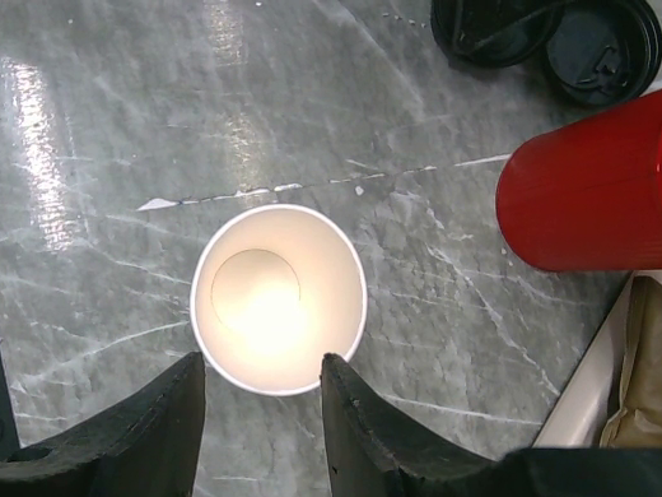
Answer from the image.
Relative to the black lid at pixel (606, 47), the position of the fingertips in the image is lower.
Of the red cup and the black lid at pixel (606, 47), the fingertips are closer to the red cup.
